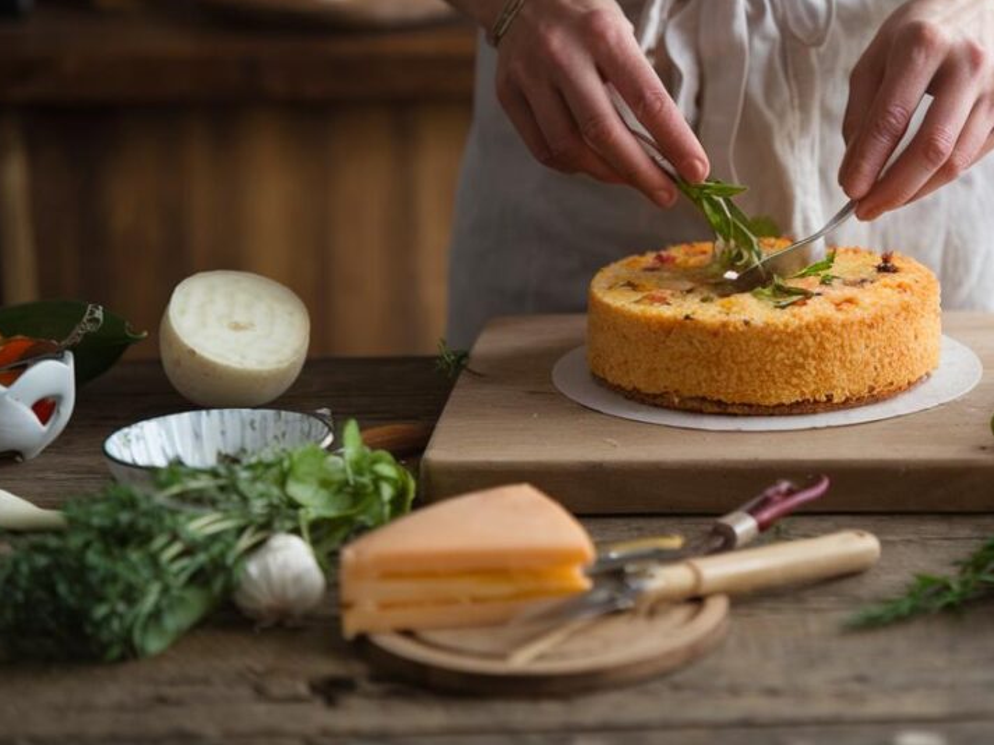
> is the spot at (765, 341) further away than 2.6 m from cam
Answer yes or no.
no
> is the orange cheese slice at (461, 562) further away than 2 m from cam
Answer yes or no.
no
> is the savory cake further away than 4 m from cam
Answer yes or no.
no
